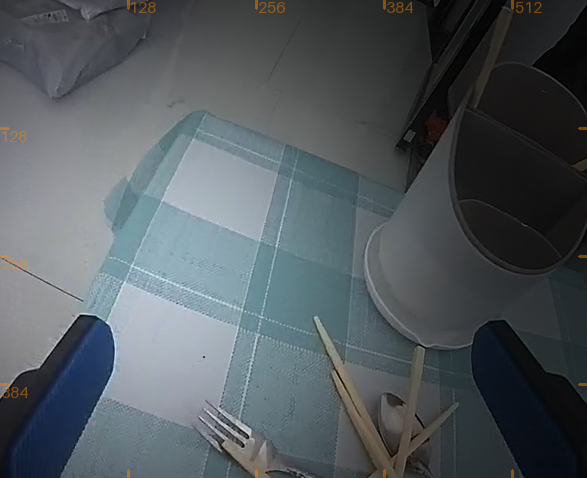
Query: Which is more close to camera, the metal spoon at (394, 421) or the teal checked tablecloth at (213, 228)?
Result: the metal spoon
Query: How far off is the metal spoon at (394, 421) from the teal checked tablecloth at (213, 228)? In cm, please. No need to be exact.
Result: 18 centimetres
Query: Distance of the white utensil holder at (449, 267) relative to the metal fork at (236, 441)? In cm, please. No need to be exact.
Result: 16 centimetres
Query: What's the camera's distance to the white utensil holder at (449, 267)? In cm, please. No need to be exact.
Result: 27 centimetres
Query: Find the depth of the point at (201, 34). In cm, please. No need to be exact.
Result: 126 centimetres
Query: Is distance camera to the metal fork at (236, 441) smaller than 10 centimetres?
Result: no
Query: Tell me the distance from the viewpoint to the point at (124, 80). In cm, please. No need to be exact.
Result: 102 centimetres
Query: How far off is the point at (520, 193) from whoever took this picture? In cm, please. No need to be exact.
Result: 29 centimetres
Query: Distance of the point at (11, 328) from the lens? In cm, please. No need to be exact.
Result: 61 centimetres
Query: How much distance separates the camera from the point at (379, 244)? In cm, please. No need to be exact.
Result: 33 centimetres
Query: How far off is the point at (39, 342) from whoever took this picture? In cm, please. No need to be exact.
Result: 62 centimetres
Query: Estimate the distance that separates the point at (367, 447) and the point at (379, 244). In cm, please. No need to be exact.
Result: 14 centimetres
